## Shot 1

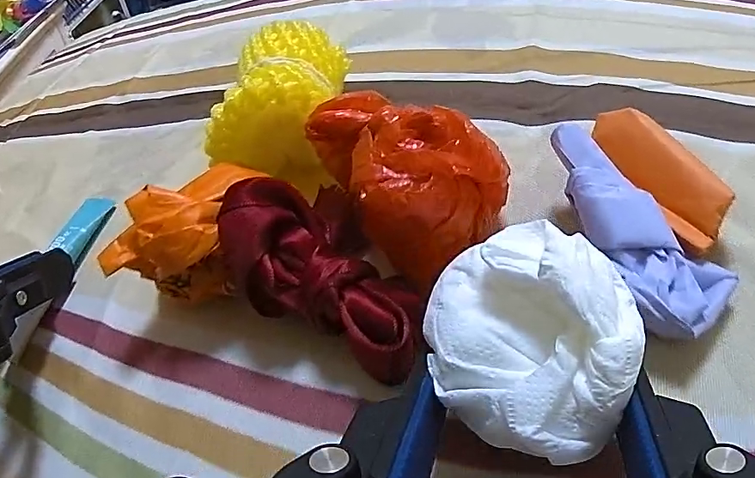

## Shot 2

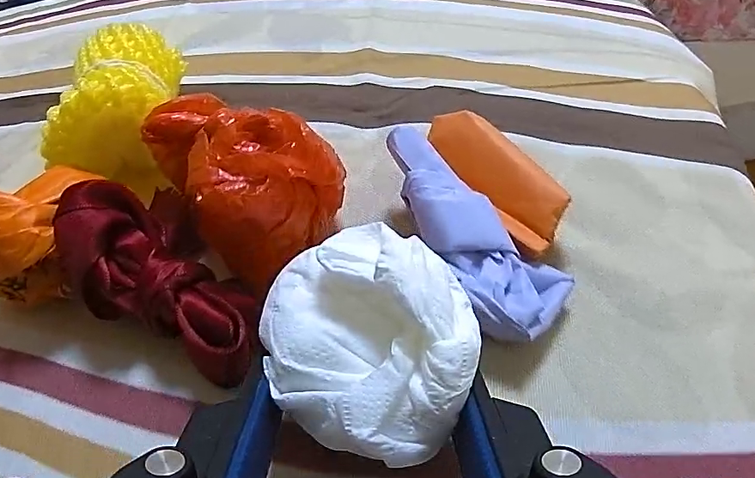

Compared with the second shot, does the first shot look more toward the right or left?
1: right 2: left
2
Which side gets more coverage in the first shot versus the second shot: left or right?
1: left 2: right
1
